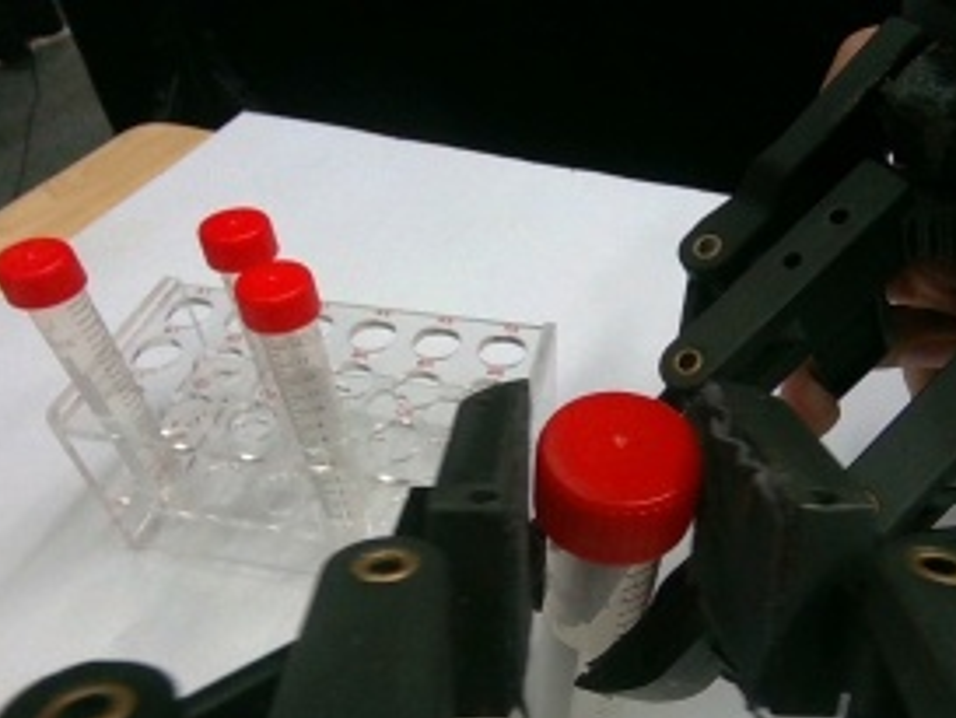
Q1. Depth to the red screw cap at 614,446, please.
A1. 0.086 metres

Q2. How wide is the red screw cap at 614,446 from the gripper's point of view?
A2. 0.018 metres

